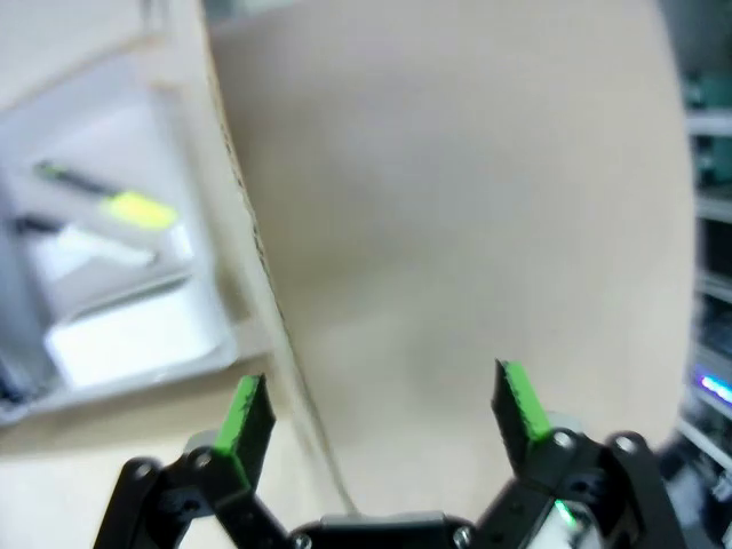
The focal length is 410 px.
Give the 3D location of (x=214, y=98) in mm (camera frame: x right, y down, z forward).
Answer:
(-116, -141, 281)

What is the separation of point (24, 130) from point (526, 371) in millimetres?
526

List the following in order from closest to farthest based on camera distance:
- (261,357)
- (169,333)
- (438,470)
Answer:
(169,333)
(261,357)
(438,470)

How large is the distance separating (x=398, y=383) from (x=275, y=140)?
237 millimetres

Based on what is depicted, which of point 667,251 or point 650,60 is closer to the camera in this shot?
point 650,60

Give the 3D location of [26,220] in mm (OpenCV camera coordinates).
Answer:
(-302, -57, 278)

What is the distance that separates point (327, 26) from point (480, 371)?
33.1 cm

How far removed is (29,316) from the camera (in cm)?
29.9

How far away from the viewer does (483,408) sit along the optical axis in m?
0.40

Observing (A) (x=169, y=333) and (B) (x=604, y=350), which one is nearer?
(A) (x=169, y=333)

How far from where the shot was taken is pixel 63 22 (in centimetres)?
23.7

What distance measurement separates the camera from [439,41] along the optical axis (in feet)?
0.96

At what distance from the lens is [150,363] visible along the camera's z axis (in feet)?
0.76

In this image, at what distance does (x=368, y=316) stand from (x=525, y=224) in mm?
159

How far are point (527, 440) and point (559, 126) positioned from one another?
12.53 inches

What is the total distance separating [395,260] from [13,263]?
0.35 metres

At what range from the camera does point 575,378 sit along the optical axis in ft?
1.32

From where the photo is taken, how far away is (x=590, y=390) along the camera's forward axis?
0.41 meters

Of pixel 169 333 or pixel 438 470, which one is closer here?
pixel 169 333

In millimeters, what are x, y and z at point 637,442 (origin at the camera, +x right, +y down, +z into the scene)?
(67, 39, 83)

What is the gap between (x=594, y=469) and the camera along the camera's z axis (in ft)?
0.27

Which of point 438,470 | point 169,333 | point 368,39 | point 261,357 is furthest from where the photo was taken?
point 438,470

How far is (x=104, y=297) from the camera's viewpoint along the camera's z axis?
310 mm
